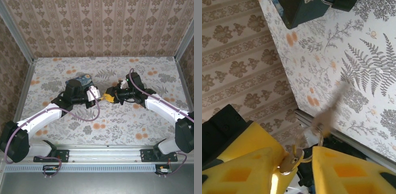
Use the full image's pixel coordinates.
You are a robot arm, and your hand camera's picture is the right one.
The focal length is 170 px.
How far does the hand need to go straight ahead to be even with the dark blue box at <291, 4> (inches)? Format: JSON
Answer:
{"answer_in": 8.5}
